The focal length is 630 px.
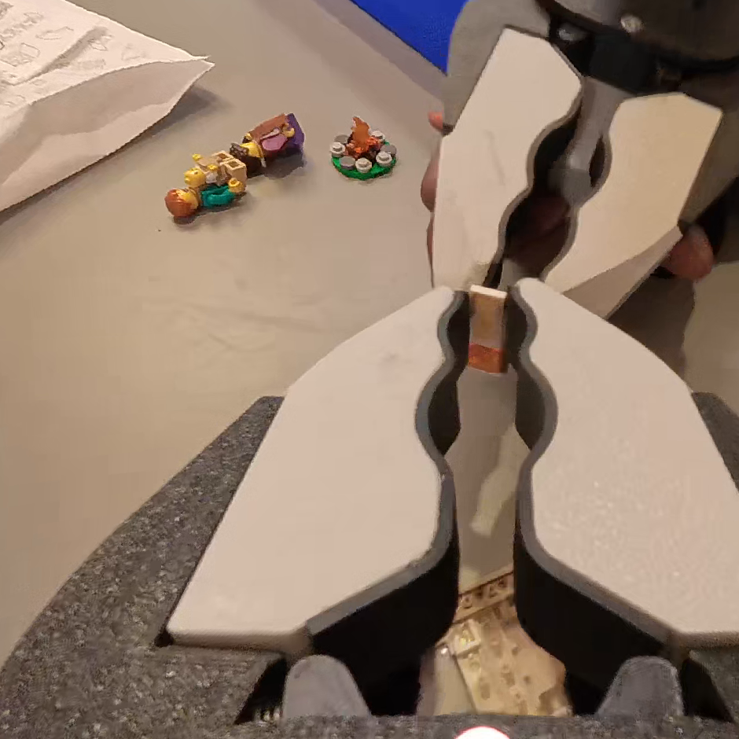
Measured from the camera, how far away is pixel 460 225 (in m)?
0.152

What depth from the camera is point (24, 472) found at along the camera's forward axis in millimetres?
235

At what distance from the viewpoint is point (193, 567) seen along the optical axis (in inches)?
2.99

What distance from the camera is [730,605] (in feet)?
0.200

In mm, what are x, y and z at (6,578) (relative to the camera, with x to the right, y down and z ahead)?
(-103, 61, 215)

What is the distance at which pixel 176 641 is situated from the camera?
6.9cm

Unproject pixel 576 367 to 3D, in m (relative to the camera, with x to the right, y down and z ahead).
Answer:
(0.033, 0.000, 0.096)

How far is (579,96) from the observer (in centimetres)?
16.0

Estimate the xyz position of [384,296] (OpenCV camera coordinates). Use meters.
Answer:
(0.010, -0.032, 0.272)

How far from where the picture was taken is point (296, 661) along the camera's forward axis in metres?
0.066

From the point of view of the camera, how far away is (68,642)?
0.071 meters

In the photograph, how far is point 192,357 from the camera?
25.9cm
